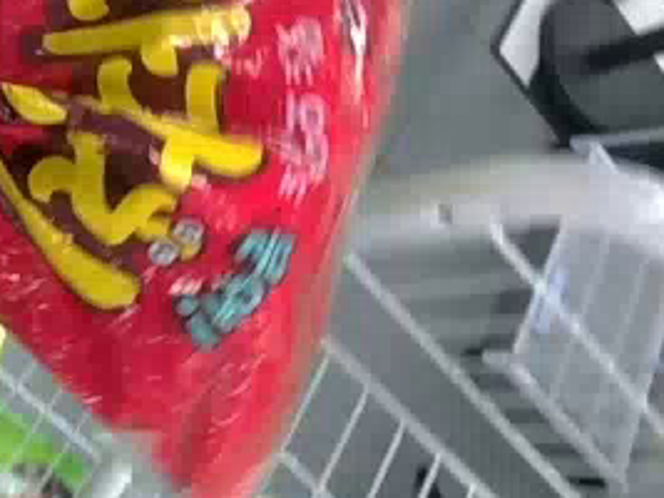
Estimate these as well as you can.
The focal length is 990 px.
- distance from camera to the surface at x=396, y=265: 1804 millimetres
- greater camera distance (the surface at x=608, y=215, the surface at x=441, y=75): the surface at x=441, y=75
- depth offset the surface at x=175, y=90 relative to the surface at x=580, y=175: -100 millimetres
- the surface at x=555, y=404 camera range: 1851 millimetres
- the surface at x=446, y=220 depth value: 311 millimetres
